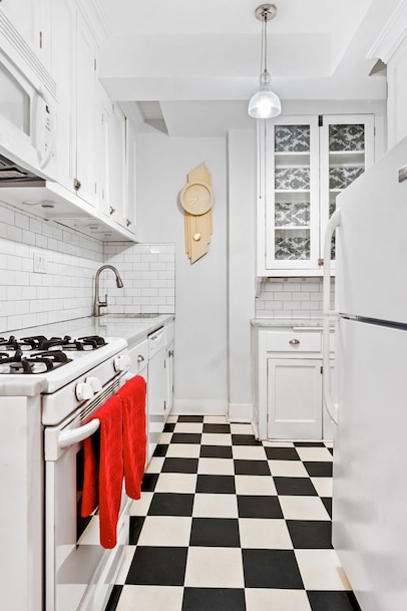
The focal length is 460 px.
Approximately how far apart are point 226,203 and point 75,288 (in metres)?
1.54

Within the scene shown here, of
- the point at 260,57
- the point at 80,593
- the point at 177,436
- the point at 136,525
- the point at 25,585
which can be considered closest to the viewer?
the point at 25,585

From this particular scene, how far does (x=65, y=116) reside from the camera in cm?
210

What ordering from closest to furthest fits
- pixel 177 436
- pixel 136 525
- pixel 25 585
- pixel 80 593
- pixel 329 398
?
pixel 25 585 → pixel 80 593 → pixel 329 398 → pixel 136 525 → pixel 177 436

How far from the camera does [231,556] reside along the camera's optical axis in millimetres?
1904

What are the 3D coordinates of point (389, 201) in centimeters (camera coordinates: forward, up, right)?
(123, 28, 50)

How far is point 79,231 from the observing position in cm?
323

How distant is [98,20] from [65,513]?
249 centimetres

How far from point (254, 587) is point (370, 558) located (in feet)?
1.71

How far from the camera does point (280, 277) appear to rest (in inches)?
143

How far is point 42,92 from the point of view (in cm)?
168

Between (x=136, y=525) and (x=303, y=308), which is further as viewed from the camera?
(x=303, y=308)

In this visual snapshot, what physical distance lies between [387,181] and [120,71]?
2090 mm

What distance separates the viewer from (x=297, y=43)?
2.69m

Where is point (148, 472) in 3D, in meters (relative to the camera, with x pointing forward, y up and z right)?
(2.71, -0.96, -0.32)

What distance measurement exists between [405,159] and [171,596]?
160cm

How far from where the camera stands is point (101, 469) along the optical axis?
1266mm

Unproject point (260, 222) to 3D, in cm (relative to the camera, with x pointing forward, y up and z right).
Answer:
(350, 64, 43)

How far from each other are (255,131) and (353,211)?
2398 mm

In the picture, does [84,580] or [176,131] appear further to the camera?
[176,131]

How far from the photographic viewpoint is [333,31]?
261cm

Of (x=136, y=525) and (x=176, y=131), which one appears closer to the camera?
(x=136, y=525)

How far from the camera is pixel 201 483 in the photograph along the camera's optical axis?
2.58 meters
